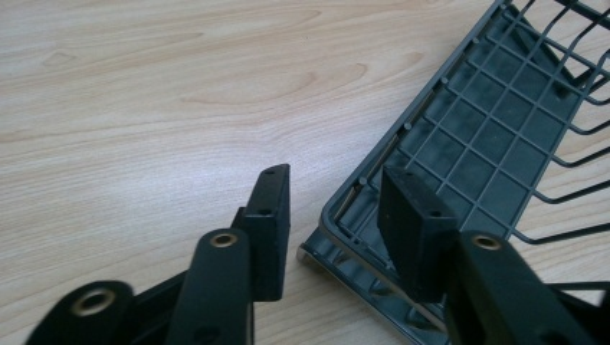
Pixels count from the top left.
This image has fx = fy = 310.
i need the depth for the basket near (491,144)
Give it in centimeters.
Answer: 21.8 centimeters
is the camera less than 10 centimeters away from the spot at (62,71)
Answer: no
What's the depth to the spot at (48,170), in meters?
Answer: 0.196 meters
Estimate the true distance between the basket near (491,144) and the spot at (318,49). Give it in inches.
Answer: 5.8 inches
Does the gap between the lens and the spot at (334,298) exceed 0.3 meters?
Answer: no
